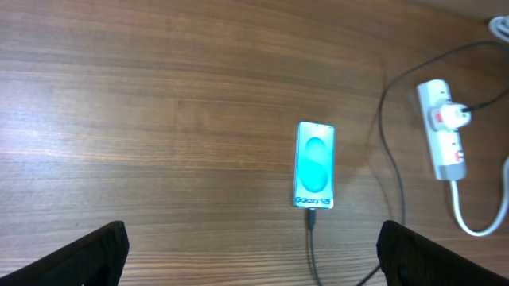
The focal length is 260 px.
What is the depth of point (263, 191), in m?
0.415
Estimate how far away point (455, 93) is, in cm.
57.5
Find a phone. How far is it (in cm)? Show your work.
Position in the image: (313, 179)
Opposite edges: (313, 207), (315, 123)
Size in the image = sqrt((315 - 313)^2 + (207 - 123)^2) = 84 px
Actual size: about 14.3 cm
Distance = focal length * actual size / size in the image = 260 * 14.3 / 84 = 44.3 cm
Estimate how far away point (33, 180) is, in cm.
32.9
